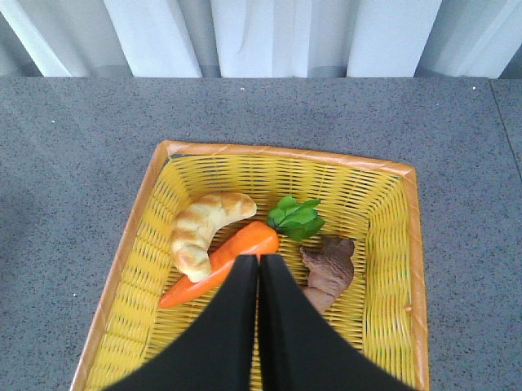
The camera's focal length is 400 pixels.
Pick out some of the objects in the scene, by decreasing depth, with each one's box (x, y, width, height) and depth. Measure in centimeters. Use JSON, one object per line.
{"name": "yellow woven basket", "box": [70, 141, 359, 250], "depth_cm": 45.8}
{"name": "orange toy carrot", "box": [159, 221, 120, 87], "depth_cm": 42.2}
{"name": "croissant", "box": [170, 192, 87, 91], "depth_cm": 40.8}

